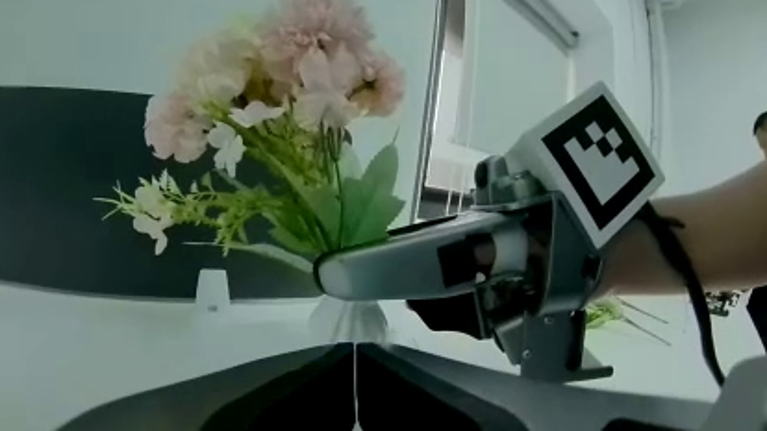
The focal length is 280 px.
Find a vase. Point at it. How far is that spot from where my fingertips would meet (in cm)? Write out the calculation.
Where the fingertips would meet: at (370, 338), depth ≈ 11.0 cm
Vase: at (338, 320), depth ≈ 16.4 cm
Ahead = object depth - fingertip depth = 16.4 - 11.0 = 5.4 cm
Right of the fingertips ≈ -1.6 cm
Down from the fingertips ≈ 1.4 cm
Distance = sqrt(ahead^2 + right^2 + down^2) = sqrt(5.4^2 + (-1.6)^2 + 1.4^2) = 5.8 cm
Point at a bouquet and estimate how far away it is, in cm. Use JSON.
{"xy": [271, 91], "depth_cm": 12.6}
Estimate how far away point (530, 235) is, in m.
0.12
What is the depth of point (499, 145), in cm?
79.1
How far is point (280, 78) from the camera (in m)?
0.12
